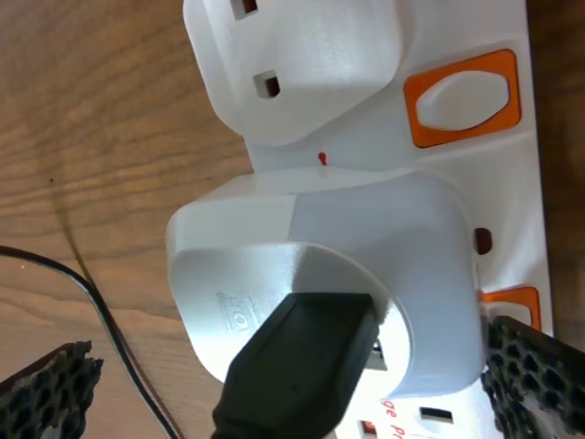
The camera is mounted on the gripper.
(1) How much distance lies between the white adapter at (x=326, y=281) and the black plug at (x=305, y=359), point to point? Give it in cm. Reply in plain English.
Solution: ~2 cm
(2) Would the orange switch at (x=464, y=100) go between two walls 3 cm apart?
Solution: Yep
